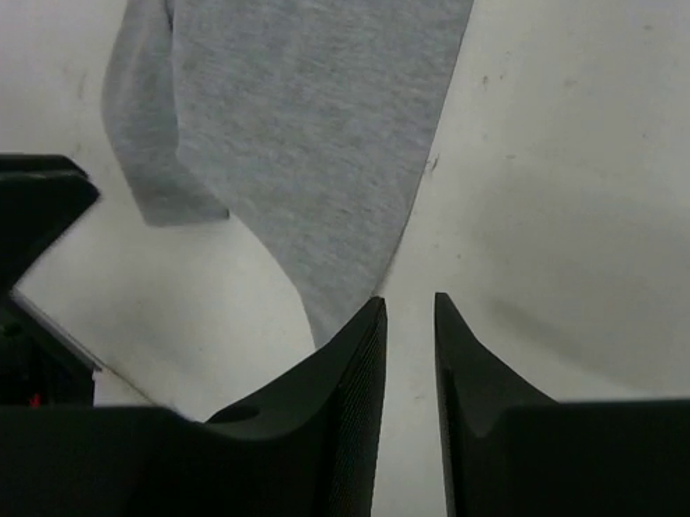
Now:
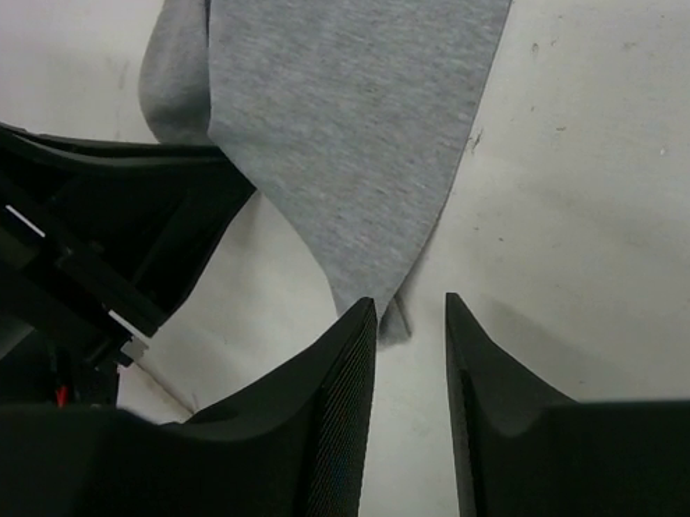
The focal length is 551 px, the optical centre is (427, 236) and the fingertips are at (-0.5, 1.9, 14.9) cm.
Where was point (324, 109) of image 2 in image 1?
[289, 133]
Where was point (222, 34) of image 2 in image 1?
[186, 60]
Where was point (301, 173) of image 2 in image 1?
[270, 194]
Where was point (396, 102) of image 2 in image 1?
[358, 126]
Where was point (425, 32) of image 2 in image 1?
[383, 61]
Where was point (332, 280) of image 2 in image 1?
[303, 295]
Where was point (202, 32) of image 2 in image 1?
[166, 57]
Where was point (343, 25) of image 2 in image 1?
[304, 51]
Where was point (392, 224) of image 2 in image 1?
[358, 242]
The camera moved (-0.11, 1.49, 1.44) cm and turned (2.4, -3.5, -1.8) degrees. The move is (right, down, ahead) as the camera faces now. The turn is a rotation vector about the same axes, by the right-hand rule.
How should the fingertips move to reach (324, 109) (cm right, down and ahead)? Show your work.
In image 1: (289, 133)
Lens distortion: small
Without the rotation = (289, 133) rotated by (-2.4, 3.5, 1.8) degrees = (328, 154)
Disparity in y = 154 − 109 = 45 px
Pixels from centre = 154 − 236 = -82 px
Depth = (focal length × move down − pixels from centre × move ahead) ÷ disparity = (551 × 1.49 − (-82) × 1.44) ÷ 45 = (820.99 − (-118.08)) ÷ 45 = 939.07 ÷ 45 = 20.9 cm
Right of the camera = (x − centre x) × depth ÷ focal length = (324 − 427) × 20.9 ÷ 551 = -3.9 cm
Down from the camera = (y − centre y) × depth ÷ focal length = (109 − 236) × 20.9 ÷ 551 = -4.8 cm
Offset = (right, down, depth) − fingertips = (-3.9, -4.8, 20.9) − (-0.5, 1.9, 14.9) = (-3.4, -6.7, 6.0) cm
Is that point where the fingertips would close? no
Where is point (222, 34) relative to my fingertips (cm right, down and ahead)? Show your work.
In image 1: (186, 60)
Lens distortion: small
Without the rotation = (186, 60) rotated by (-2.4, 3.5, 1.8) degrees = (233, 82)
Disparity in y = 82 − 34 = 48 px
Pixels from centre = 82 − 236 = -154 px
Depth = (focal length × move down − pixels from centre × move ahead) ÷ disparity = (551 × 1.49 − (-154) × 1.44) ÷ 48 = (820.99 − (-221.76)) ÷ 48 = 1042.75 ÷ 48 = 21.7 cm
Right of the camera ≈ -8.2 cm
Down from the camera ≈ -8.1 cm
Offset = (right, down, depth) − fingertips = (-8.2, -8.1, 21.7) − (-0.5, 1.9, 14.9) = (-7.7, -10.0, 6.8) cm
Is that point where the fingertips would close? no
